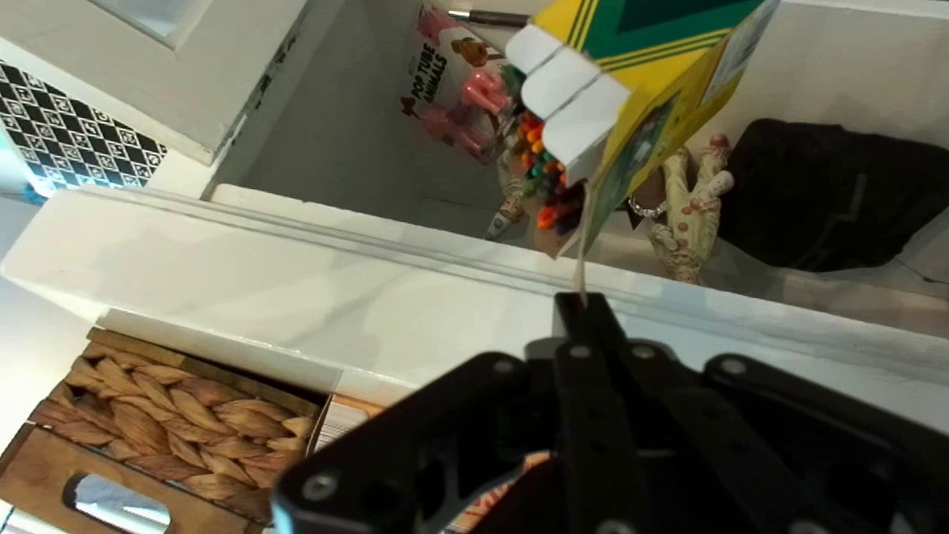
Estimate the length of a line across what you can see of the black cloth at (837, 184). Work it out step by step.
Physical size ≈ 14.5 cm
Edges: (825, 270), (845, 130)
Size in pixels = √((845 - 825)² + (270 - 130)²) = 141 px
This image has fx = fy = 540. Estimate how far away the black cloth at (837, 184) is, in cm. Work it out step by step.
Depth = focal length × physical size / size in pixels = 540 × 14.5 / 141 = 55.5 cm
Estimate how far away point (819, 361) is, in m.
0.255
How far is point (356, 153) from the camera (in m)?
0.632
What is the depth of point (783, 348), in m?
0.260
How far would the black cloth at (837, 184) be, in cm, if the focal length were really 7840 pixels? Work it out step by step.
Depth = focal length × physical size / size in pixels = 7840 × 14.5 / 141 = 806.2 cm
